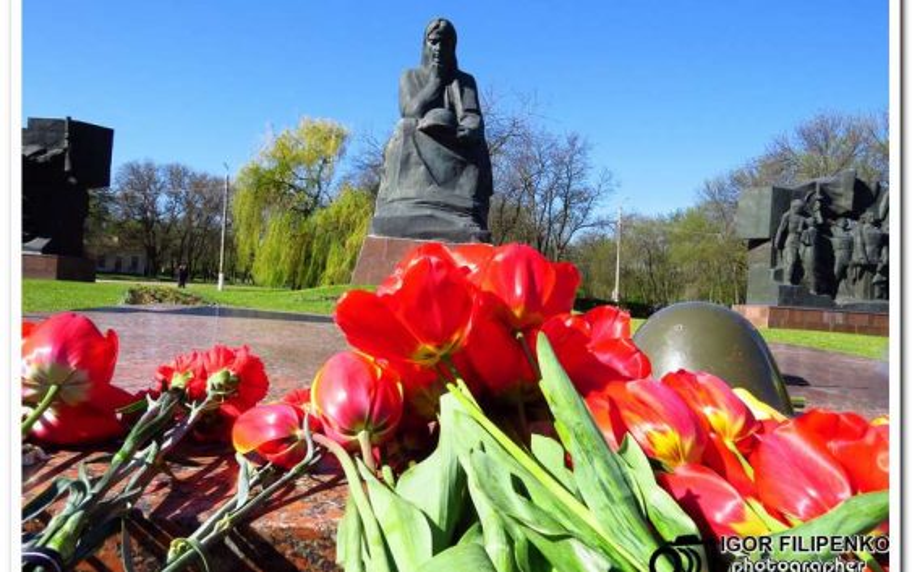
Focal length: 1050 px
How far from the camera would you say the green military helmet is? In centimetres, please. No need to be exact.
Answer: 164
Between pixel [91, 415] and pixel [864, 472], which is at greater depth?
Answer: pixel [91, 415]
What is the distance between the camera and pixel [617, 370]? In centimetres, please. No need to be exact.
Answer: 123
Now find how far the green military helmet seen at [713, 349] is from pixel [617, 370]. In centimetres, please. No need to be exact.
Answer: 46
